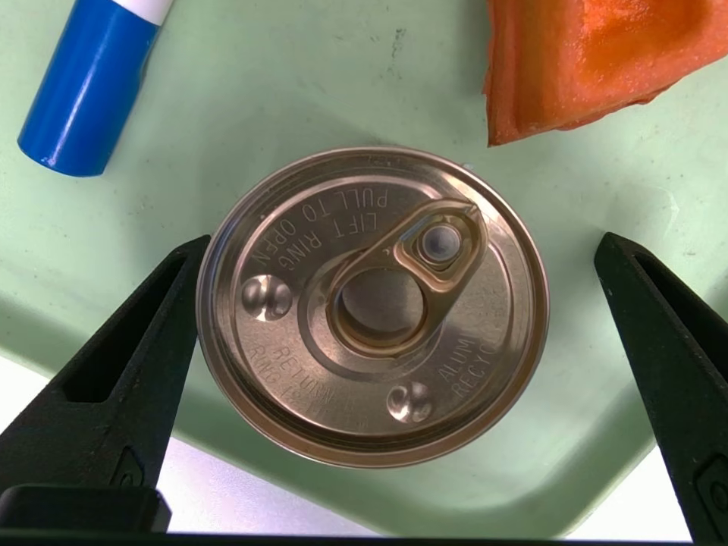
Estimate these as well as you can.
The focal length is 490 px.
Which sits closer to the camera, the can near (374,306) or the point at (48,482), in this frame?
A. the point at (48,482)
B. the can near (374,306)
A
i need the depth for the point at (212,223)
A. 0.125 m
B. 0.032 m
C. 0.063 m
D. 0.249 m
A
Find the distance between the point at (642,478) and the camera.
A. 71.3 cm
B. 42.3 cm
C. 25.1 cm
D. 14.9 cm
D
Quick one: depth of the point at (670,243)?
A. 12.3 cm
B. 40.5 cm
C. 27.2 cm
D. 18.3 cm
A
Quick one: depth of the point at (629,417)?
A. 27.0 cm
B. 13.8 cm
B
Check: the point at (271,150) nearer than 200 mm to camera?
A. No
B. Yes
B
